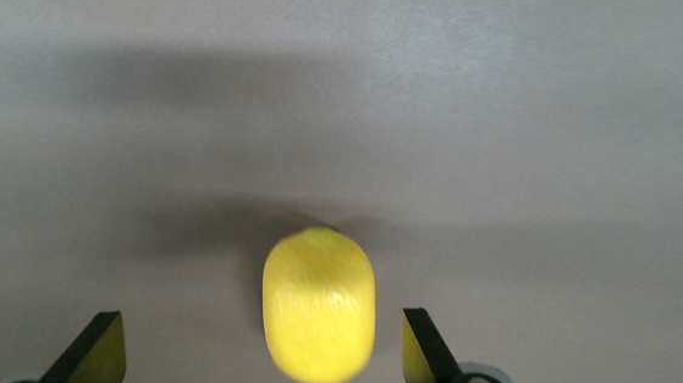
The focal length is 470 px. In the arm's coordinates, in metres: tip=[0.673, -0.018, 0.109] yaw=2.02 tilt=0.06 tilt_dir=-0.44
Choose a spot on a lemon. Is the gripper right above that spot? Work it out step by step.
Lemon: at (318, 277)
Spot straight below the gripper: (284, 216)
Error right in the picture ≈ 0.019 m
Error up in the picture ≈ -0.014 m
Picture right, in the arm's axes = (cos(yaw), sin(yaw)) = (cos(2.02), sin(2.02)) = (-0.434, 0.901)
Picture up, in the arm's axes = (-sin(yaw), cos(yaw)) = (-0.901, -0.434)
Move = error right · picture right + error up · picture up = 0.019 · (-0.434, 0.901) + (-0.014) · (-0.901, -0.434) = (0.004, 0.023) m
Goal = tip + move = (0.673, -0.018) + (0.004, 0.023) = (0.677, 0.005) m
Length of the move = √(0.004² + 0.023²) = 0.023 m
Lined up (within 0.02 m)? 0.023 ≥ 0.02, so no
